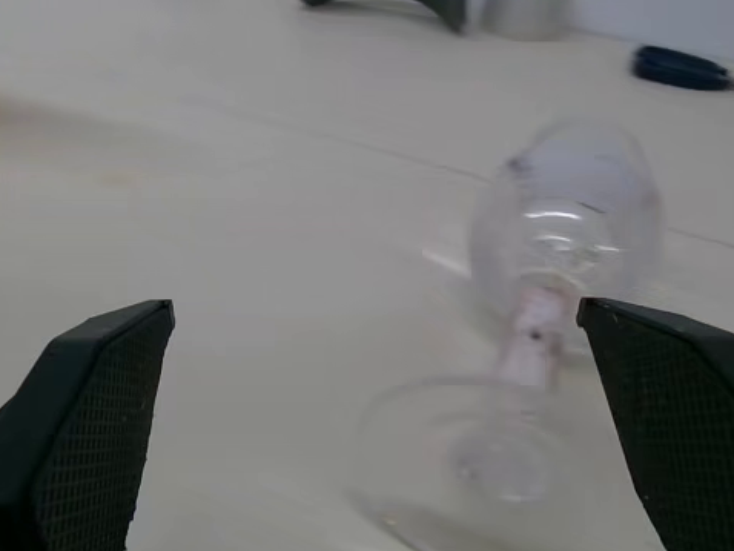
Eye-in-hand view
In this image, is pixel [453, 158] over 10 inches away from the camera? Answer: Yes.
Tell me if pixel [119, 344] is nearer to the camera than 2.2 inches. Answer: No.
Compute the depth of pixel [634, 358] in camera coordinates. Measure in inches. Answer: The depth is 3.6 inches.
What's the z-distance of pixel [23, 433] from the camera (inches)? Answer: 2.3 inches.
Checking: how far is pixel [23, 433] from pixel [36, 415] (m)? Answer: Approximately 0.003 meters.
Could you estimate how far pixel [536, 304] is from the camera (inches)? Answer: Roughly 7.6 inches from the viewpoint.
